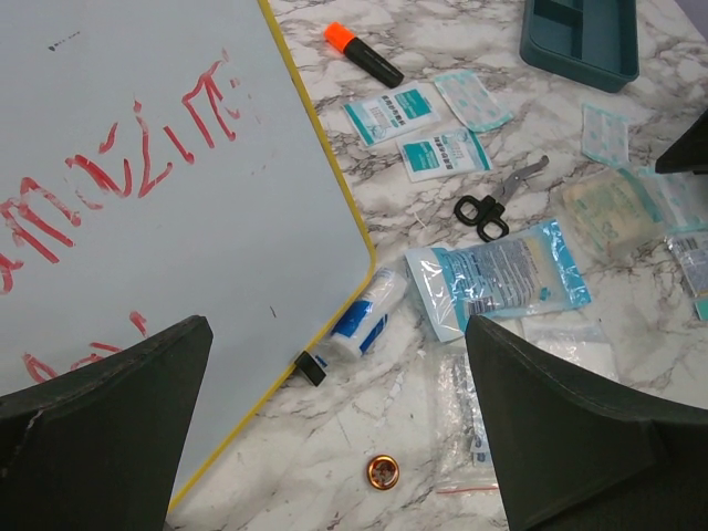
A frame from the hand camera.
Input: Compute the depth of the spot at (383, 298) in camera coordinates.
Output: The spot at (383, 298) sits 370 mm from the camera.
Input: ok so the spot at (133, 18) and the spot at (279, 251), which one is further away from the camera in this shot
Output: Of the spot at (133, 18) and the spot at (279, 251), the one farther from the camera is the spot at (279, 251).
Input: Nearer to camera: the spot at (487, 340), or the spot at (685, 361)?
Output: From the camera's viewpoint, the closer of the spot at (487, 340) and the spot at (685, 361) is the spot at (487, 340).
